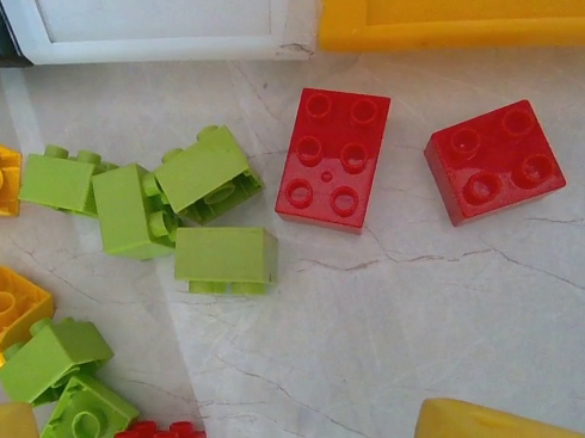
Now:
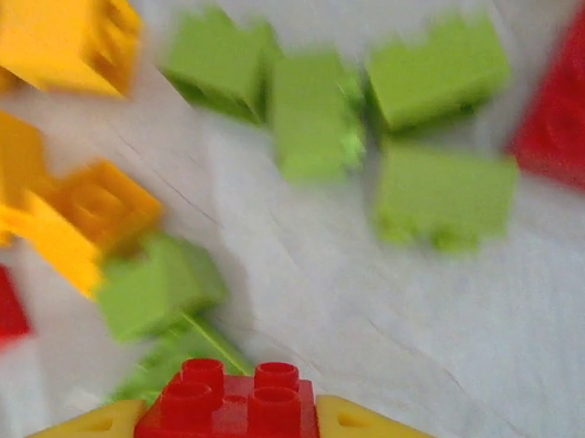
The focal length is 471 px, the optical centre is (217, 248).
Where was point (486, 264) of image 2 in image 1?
[290, 296]
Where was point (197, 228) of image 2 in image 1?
[82, 307]
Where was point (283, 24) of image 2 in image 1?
[121, 141]
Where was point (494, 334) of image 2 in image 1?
[306, 349]
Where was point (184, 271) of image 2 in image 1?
[57, 346]
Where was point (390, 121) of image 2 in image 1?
[178, 211]
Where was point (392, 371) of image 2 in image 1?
[239, 393]
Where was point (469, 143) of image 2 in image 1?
[263, 208]
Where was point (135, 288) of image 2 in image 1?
[25, 365]
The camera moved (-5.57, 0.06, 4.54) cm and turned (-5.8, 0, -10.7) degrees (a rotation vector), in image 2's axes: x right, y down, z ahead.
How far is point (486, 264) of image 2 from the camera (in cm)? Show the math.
Match in image 1: (290, 296)
Lens distortion: small
Corrected for the turn = (290, 296) rotated by (5.8, 0, 10.7) degrees = (284, 261)
Shift in x = 284 - 486 = -202 px
Pixels from centre = 284 - 217 = 67 px
Depth = (focal length * move right - pixels from centre * move ahead) / shift = (471 * (-5.57) - 67 * 4.54) / (-202) = (-2623.47 - 304.18) / (-202) = -2927.65 / (-202) = 14.5 cm
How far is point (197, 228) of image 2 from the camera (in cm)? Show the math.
Match in image 1: (82, 307)
Lens distortion: small
Corrected for the turn = (82, 307) rotated by (5.8, 0, 10.7) degrees = (79, 233)
Shift in x = 79 - 197 = -118 px
Pixels from centre = 79 - 217 = -138 px
Depth = (focal length * move right - pixels from centre * move ahead) / shift = (471 * (-5.57) - (-138) * 4.54) / (-118) = (-2623.47 - (-626.52)) / (-118) = -1996.95 / (-118) = 16.9 cm
